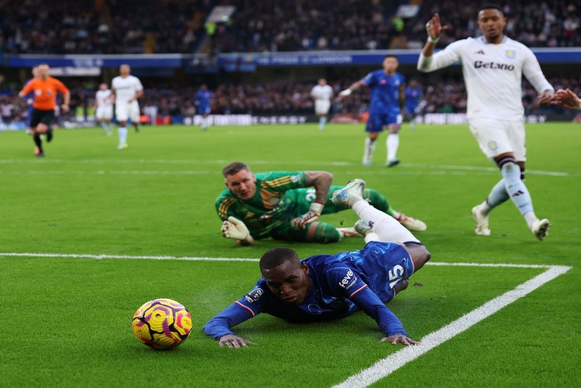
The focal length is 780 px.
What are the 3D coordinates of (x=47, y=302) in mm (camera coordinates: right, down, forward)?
(-1688, 752, 5434)

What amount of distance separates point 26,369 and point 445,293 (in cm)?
299

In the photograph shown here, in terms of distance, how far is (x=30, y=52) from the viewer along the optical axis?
51688mm

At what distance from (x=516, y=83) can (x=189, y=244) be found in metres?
3.77

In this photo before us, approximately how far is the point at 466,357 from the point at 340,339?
77 centimetres

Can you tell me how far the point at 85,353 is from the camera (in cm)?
427

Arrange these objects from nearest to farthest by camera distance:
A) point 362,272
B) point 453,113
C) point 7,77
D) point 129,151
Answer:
point 362,272, point 129,151, point 453,113, point 7,77

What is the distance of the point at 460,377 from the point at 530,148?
17.8 meters

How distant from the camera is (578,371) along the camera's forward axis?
150 inches

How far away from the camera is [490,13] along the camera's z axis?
787cm

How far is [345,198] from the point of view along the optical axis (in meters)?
6.19

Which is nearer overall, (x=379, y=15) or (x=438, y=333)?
(x=438, y=333)

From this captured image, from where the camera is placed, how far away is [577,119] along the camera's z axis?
3891cm

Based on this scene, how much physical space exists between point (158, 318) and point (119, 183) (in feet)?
30.7

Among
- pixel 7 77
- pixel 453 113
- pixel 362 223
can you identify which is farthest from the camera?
pixel 7 77

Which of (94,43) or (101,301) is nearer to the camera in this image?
(101,301)

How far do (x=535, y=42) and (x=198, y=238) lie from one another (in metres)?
43.3

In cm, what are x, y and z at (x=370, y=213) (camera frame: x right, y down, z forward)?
(62, 15, 598)

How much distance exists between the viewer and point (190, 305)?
17.6 feet

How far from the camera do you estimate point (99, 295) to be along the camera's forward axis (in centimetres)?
564

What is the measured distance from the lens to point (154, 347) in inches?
173

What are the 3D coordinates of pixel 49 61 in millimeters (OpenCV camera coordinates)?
(-15909, -8730, 51469)
